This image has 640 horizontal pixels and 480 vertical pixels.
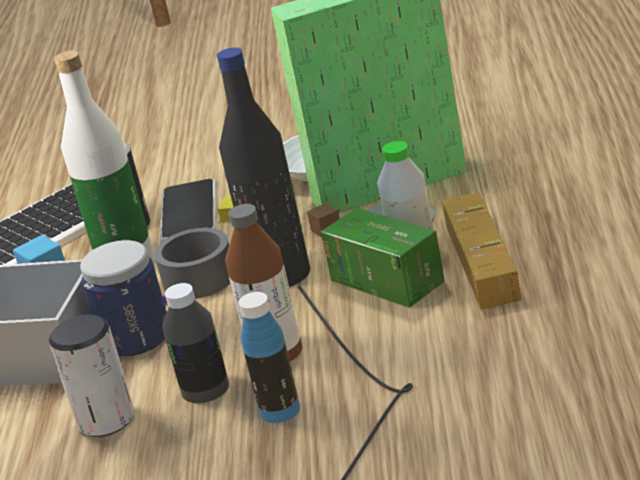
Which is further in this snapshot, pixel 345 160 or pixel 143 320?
pixel 345 160

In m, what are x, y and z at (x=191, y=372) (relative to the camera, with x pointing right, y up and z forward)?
(-0.140, -0.145, 1.633)

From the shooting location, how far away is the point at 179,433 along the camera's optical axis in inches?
63.42

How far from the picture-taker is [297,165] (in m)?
2.11

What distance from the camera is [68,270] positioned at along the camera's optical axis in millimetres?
1817

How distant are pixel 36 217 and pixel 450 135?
59.2 cm

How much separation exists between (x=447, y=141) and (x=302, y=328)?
1.249 ft

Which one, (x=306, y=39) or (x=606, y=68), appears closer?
(x=306, y=39)

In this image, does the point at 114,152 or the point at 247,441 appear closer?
the point at 247,441

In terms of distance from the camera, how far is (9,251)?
202.1 cm

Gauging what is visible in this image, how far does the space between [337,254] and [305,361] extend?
0.538ft

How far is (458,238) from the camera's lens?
70.12 inches

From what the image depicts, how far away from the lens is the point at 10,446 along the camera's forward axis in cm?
164.9

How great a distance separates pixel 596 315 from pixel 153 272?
0.51m

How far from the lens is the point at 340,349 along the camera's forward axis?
169.4cm

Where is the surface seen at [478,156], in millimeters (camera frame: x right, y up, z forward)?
(217, 114, 2043)

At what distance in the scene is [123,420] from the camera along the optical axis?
5.351 ft
